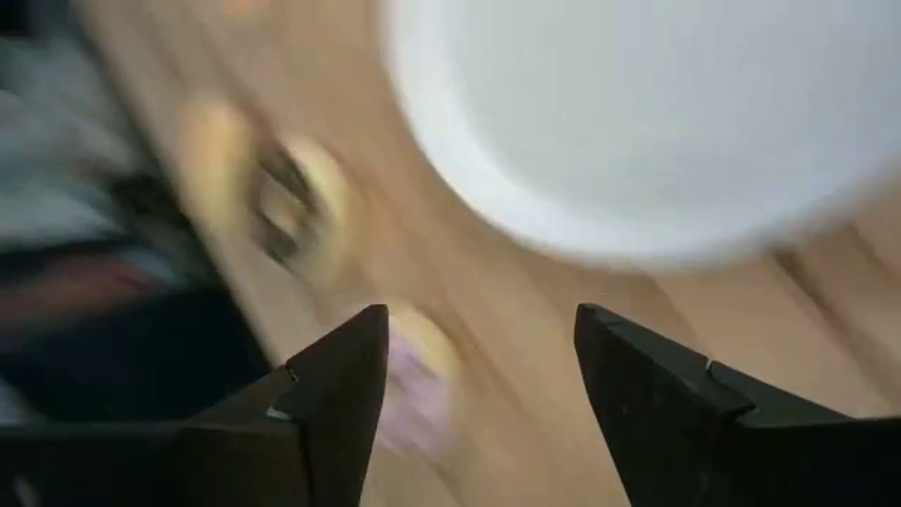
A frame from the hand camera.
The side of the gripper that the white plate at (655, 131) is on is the right.
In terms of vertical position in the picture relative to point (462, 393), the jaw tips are further up.
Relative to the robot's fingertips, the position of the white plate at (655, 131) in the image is higher.
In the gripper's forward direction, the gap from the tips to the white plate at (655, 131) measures 0.072 metres.
